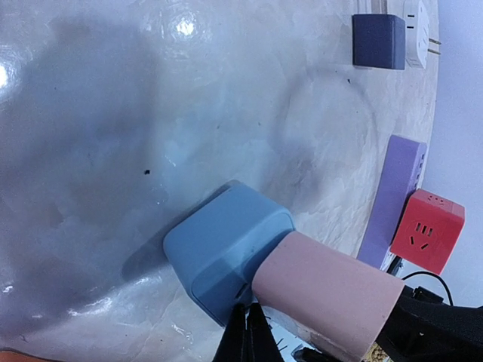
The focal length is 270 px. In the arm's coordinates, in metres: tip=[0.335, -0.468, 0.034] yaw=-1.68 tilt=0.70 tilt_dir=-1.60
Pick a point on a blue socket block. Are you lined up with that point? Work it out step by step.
Blue socket block: pixel (219, 245)
Going straight down, the gripper lands at: (202, 274)
Offset right in the picture ≈ -0.006 m, ignoring height (the point only appears right of the landing spot because of the viewpoint)
Offset up in the picture ≈ 0.035 m
Picture right, in the arm's axes = (cos(yaw), sin(yaw)) = (cos(-1.68), sin(-1.68)) = (-0.109, -0.994)
Picture up, in the arm's axes = (-sin(yaw), cos(yaw)) = (0.994, -0.109)
Move = offset right × picture right + offset up × picture up = -0.006 × (-0.109, -0.994) + 0.035 × (0.994, -0.109) = (0.035, 0.002) m
New position = tip + move = (0.335, -0.468) + (0.035, 0.002) = (0.370, -0.466) m
Distance to move = √(0.035² + 0.002²) = 0.035 m
Lined up (within 0.02 m)? 0.035 ≥ 0.02, so no
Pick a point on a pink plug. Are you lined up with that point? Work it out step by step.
Pink plug: pixel (328, 294)
Going straight down, the gripper lands at: (202, 274)
Offset right in the picture ≈ 0.007 m
Offset up in the picture ≈ 0.028 m, ignoring height (the point only appears below the landing spot because of the viewpoint)
Picture right, in the arm's axes = (cos(yaw), sin(yaw)) = (cos(-1.68), sin(-1.68)) = (-0.109, -0.994)
Picture up, in the arm's axes = (-sin(yaw), cos(yaw)) = (0.994, -0.109)
Move = offset right × picture right + offset up × picture up = 0.007 × (-0.109, -0.994) + 0.028 × (0.994, -0.109) = (0.027, -0.010) m
New position = tip + move = (0.335, -0.468) + (0.027, -0.010) = (0.362, -0.478) m
Distance to move = √(0.027² + (-0.010)²) = 0.029 m
Lined up (within 0.02 m)? 0.029 ≥ 0.02, so no
